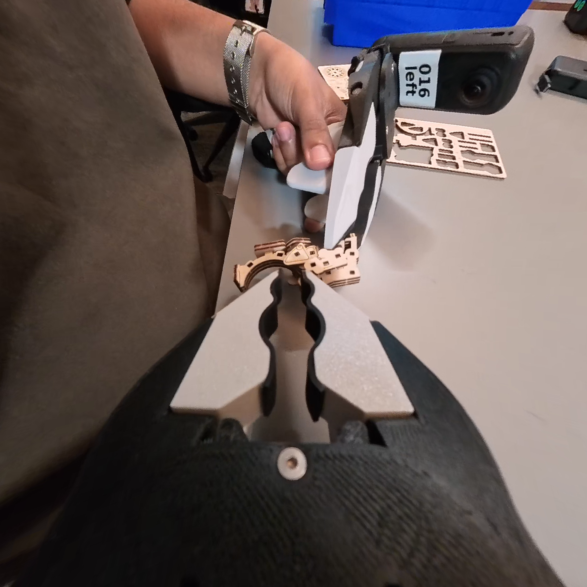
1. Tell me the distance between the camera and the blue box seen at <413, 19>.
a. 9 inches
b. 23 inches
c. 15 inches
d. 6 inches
c
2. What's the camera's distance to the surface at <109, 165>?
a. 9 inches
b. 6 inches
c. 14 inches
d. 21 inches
b
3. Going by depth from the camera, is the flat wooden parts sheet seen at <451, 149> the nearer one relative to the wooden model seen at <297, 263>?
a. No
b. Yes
a
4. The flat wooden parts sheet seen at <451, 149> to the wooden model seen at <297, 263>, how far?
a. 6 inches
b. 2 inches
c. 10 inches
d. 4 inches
c
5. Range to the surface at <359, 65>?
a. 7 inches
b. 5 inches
a
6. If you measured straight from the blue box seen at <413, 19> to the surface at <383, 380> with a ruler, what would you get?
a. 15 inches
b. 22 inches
b
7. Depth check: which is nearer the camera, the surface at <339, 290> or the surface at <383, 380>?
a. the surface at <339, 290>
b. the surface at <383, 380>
b
